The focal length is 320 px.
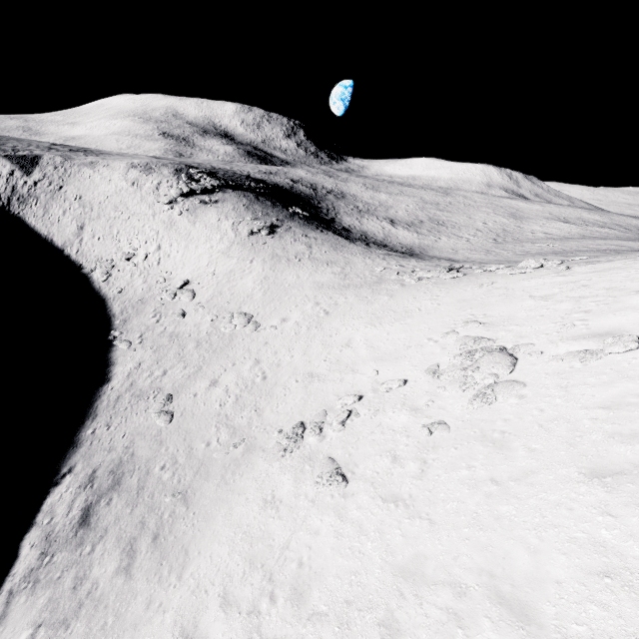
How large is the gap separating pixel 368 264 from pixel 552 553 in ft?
101

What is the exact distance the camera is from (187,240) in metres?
40.8

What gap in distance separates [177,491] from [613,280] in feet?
71.7

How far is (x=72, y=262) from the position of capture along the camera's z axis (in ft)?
123

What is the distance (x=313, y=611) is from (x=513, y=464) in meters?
6.34

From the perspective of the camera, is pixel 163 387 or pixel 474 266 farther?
pixel 474 266

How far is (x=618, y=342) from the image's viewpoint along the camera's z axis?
33.7ft

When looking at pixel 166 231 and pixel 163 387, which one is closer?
pixel 163 387

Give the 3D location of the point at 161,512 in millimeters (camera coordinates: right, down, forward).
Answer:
(-6602, 8059, 13328)

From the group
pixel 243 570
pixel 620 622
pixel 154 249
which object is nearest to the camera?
pixel 620 622

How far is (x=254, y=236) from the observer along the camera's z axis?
41969 millimetres

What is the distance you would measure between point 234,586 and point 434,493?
6.46 meters

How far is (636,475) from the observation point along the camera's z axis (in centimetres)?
680

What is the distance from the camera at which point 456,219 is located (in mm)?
67938

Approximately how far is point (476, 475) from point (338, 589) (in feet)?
15.4

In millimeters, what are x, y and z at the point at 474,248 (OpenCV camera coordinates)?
(24631, -11325, 50688)

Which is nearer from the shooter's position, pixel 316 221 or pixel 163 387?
pixel 163 387

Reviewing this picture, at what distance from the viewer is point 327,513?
34.2 ft

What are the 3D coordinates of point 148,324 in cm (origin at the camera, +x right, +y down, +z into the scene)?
(-1652, 53, 3083)

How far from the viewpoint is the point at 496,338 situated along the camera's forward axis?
1454 cm

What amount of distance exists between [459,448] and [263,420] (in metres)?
10.3

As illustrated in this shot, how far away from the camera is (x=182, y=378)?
23.5 metres

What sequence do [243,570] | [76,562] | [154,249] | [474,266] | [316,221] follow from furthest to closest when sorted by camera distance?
[316,221], [154,249], [474,266], [76,562], [243,570]
